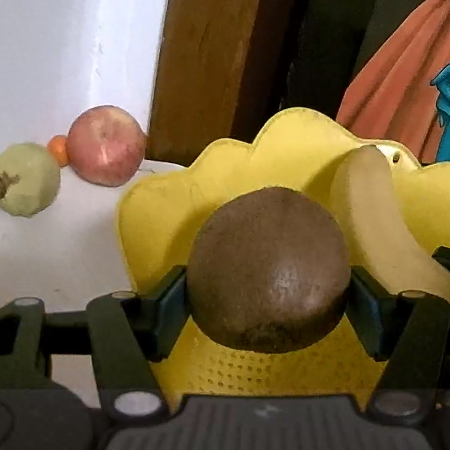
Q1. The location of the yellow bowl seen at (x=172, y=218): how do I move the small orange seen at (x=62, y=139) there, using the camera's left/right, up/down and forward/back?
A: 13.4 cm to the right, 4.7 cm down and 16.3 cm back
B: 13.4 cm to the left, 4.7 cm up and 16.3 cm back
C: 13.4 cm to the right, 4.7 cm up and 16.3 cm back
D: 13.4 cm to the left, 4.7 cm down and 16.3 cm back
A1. A: 13.4 cm to the right, 4.7 cm down and 16.3 cm back

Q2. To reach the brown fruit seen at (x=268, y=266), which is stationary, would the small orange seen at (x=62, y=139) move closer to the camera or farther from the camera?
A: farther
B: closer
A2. B: closer

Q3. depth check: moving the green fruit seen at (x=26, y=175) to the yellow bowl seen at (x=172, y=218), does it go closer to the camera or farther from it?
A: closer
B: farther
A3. A: closer

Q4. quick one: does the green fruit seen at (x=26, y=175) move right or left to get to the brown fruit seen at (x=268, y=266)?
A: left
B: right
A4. B: right

